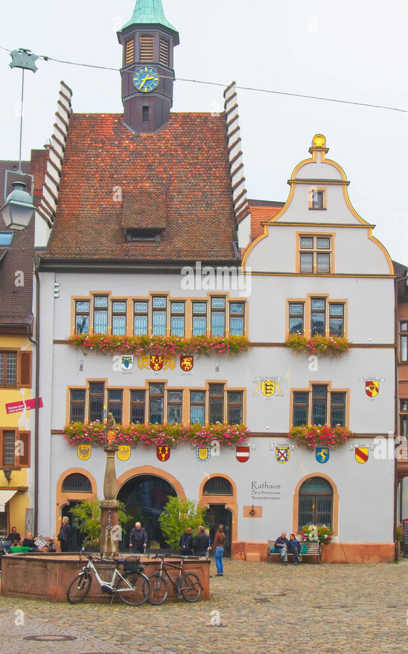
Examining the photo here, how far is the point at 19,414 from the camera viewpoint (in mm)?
37119

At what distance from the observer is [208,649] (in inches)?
621

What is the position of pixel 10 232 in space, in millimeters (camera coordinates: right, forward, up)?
(-7005, 40374, 3433)

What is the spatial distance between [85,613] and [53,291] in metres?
19.2

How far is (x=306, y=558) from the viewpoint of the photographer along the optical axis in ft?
119

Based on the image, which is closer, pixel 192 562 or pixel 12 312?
pixel 192 562

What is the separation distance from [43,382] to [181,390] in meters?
4.65

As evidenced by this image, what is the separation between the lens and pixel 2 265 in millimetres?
38987

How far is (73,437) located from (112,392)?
6.61 ft

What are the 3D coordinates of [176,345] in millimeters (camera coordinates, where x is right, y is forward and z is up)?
(-914, 37120, -630)

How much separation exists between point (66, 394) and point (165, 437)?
144 inches

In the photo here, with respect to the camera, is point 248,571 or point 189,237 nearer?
point 248,571

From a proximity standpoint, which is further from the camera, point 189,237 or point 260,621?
point 189,237

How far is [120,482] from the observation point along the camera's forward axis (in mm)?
37086

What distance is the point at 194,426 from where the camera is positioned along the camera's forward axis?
36.8 meters

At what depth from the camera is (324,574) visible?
3167cm

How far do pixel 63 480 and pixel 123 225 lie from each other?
886 cm

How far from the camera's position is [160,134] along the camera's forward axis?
42.7m

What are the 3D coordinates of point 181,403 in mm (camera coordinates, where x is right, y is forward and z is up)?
(-769, 37524, -2571)

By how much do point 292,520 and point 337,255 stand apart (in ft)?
29.7

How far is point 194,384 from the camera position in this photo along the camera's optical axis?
1475 inches

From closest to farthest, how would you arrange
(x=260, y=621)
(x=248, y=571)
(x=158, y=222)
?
(x=260, y=621) < (x=248, y=571) < (x=158, y=222)

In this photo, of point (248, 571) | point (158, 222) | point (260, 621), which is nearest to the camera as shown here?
point (260, 621)
